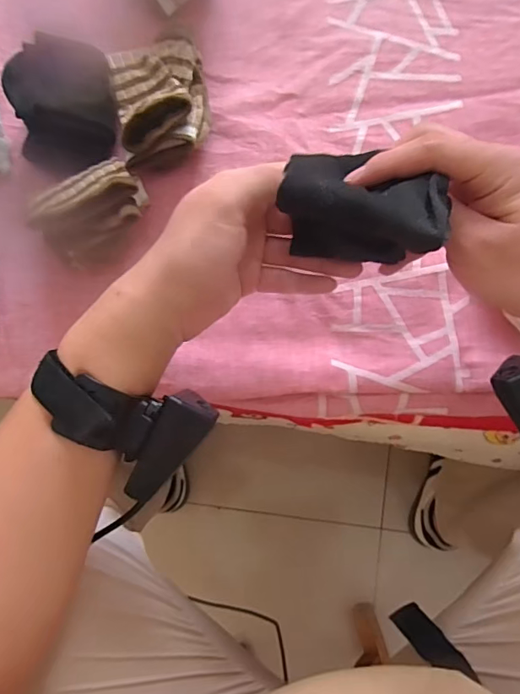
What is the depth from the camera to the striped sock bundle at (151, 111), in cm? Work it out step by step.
Edges: (137, 49), (157, 162)
True span parallel to the image plane ≈ 9.6 cm
Span in the image = sqrt((157 - 137)^2 + (162 - 49)^2) = 115 px
Focal length ≈ 480 px
Distance = focal length * true span / span in the image = 480 * 9.6 / 115 = 40.1 cm
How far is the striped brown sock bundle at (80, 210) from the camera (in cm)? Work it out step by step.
Edges: (52, 247), (132, 172)
True span parallel to the image plane ≈ 8.8 cm
Span in the image = sqrt((132 - 52)^2 + (247 - 172)^2) = 110 px
Distance = focal length * true span / span in the image = 480 * 8.8 / 110 = 38.4 cm
